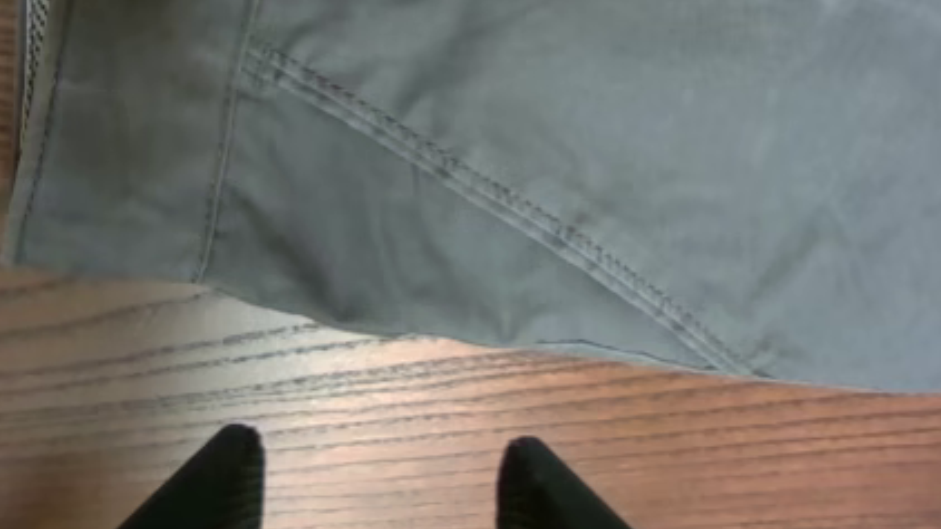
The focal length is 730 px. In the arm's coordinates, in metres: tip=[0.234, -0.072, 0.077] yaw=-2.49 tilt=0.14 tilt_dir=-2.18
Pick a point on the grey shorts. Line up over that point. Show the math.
Grey shorts: at (609, 81)
Spot straight below the gripper: (335, 208)
Gap right in the picture ~ 0.065 m
Gap up in the picture ~ 0.029 m
Picture right, in the arm's axes = (cos(yaw), sin(yaw)) = (cos(-2.49), sin(-2.49)) = (-0.795, -0.606)
Picture up, in the arm's axes = (-sin(yaw), cos(yaw)) = (0.606, -0.795)
Move = gap right * picture right + gap up * picture up = 0.065 * (-0.795, -0.606) + 0.029 * (0.606, -0.795) = (-0.034, -0.062) m
New position = tip + move = (0.234, -0.072) + (-0.034, -0.062) = (0.200, -0.134) m
Length of the move = sqrt((-0.034)**2 + (-0.062)**2) = 0.071 m
Lined up already (within 0.02 m)? 0.071 >= 0.02, so no
